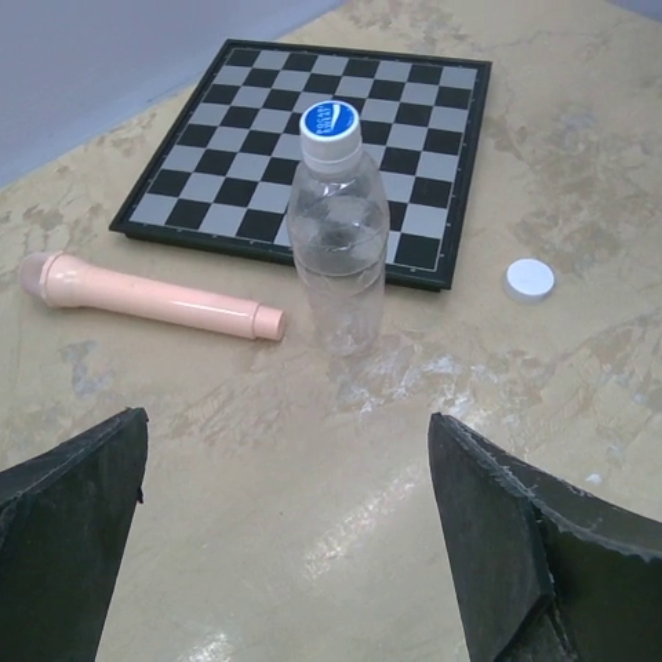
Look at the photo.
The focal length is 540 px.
Is the bottle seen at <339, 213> too wide to fit in the gripper, which opens to 10 cm? Yes or no?

No

To bring the chessboard seen at <211, 192> to the bottle, is the motion to the right or to the left in the image?

Right

With respect to the camera, is the bottle moved farther or closer when it's brought to the chessboard seen at <211, 192>?

Farther

